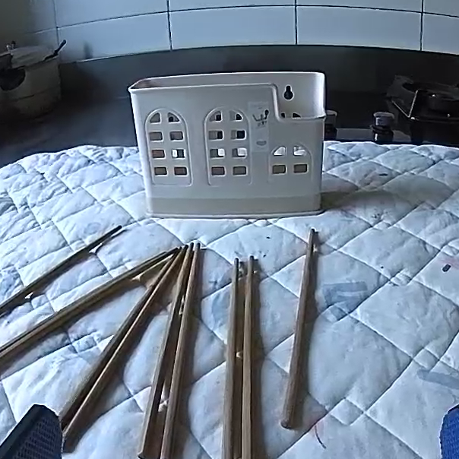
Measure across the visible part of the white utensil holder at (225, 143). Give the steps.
Physical size ≈ 19.0 cm
Edges: (139, 146), (322, 143)
Size in the image = sqrt((322 - 139)^2 + (146 - 143)^2) = 183 px
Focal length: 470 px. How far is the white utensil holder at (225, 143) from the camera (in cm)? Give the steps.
Depth = focal length * physical size / size in the image = 470 * 19.0 / 183 = 48.8 cm
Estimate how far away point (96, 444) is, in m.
0.261
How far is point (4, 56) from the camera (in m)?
0.941
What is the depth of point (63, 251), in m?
0.456
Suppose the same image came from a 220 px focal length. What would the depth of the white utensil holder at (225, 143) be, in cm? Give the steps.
Depth = focal length * physical size / size in the image = 220 * 19.0 / 183 = 22.8 cm
